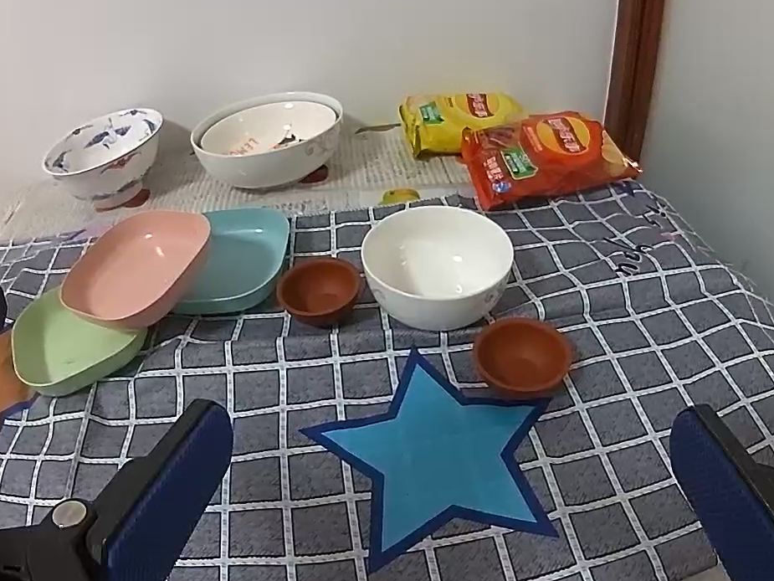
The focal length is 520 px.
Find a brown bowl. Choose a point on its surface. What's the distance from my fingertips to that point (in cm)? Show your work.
Where the fingertips would meet: at (456, 400), depth ≈ 12.9 cm
Brown bowl: at (523, 358), depth ≈ 38.3 cm
Ahead = object depth - fingertip depth = 38.3 - 12.9 = 25.4 cm
Right of the fingertips ≈ 5.3 cm
Down from the fingertips ≈ 3.9 cm
Straight-line distance = sqrt(ahead^2 + right^2 + down^2) = sqrt(25.4^2 + 5.3^2 + 3.9^2) = 26.2 cm
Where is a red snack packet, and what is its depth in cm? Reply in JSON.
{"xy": [556, 154], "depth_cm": 56.2}
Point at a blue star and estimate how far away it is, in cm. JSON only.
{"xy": [439, 456], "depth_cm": 32.8}
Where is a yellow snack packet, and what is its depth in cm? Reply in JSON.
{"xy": [434, 124], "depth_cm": 62.9}
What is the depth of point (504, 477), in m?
0.314
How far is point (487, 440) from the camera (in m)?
0.337
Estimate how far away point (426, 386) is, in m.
0.374
